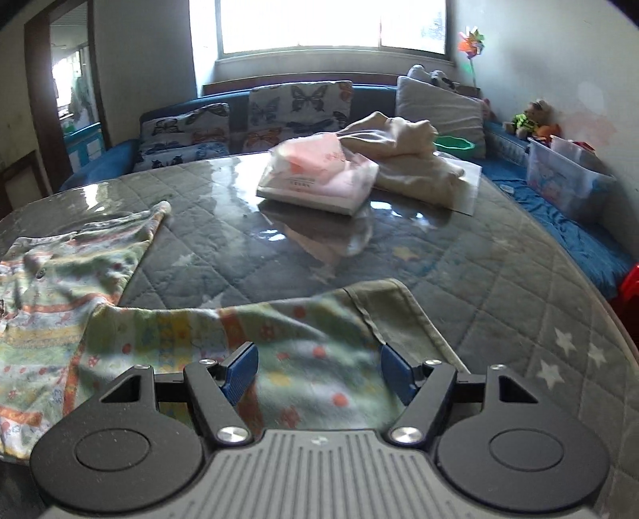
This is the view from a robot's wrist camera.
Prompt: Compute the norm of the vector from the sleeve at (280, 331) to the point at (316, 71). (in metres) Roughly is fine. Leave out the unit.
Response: 2.5

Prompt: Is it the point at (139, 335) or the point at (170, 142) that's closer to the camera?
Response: point at (139, 335)

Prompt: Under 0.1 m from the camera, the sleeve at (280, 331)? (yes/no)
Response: no

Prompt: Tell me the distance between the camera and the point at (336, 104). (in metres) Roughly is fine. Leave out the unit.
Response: 1.5

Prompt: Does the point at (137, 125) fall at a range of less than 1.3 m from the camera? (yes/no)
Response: no

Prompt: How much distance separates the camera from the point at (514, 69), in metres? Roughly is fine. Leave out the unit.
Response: 1.3

